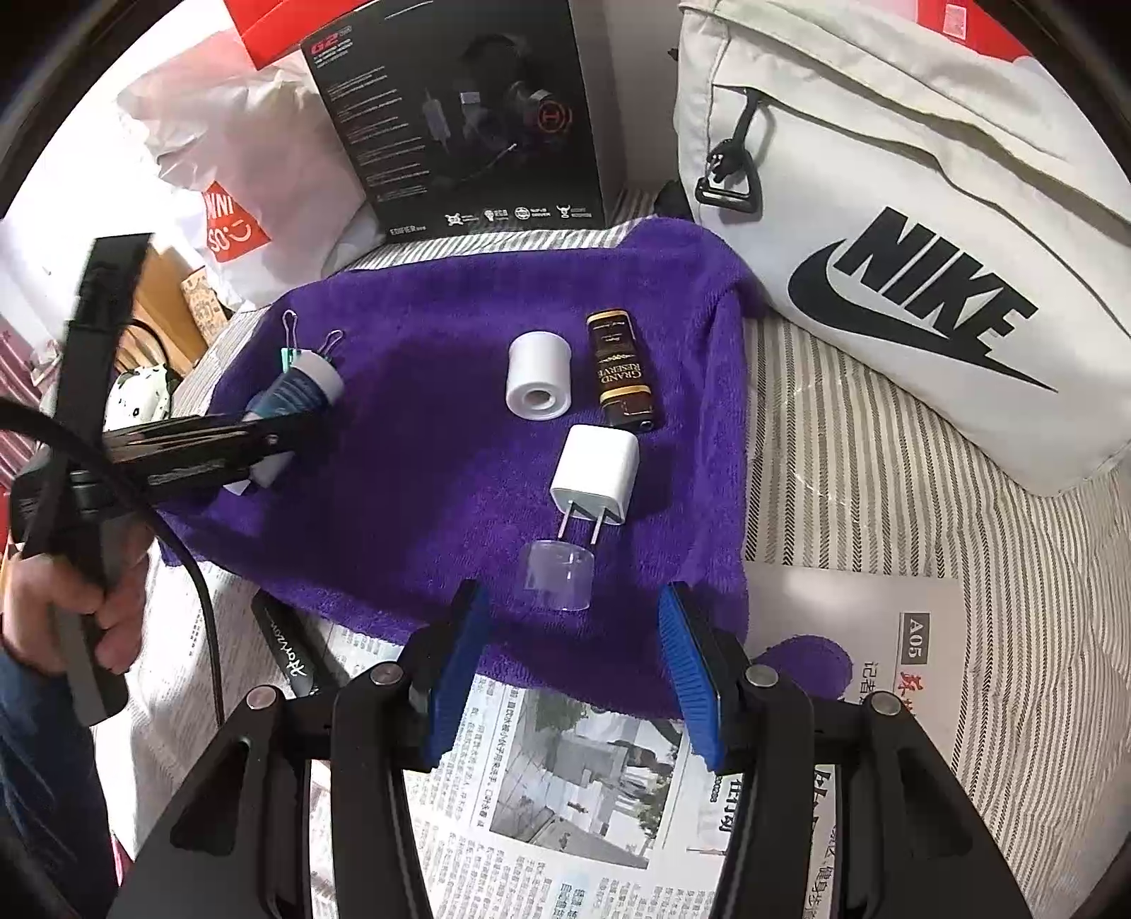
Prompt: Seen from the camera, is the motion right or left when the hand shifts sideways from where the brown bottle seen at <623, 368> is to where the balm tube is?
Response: left

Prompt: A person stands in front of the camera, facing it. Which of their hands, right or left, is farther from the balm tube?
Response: left

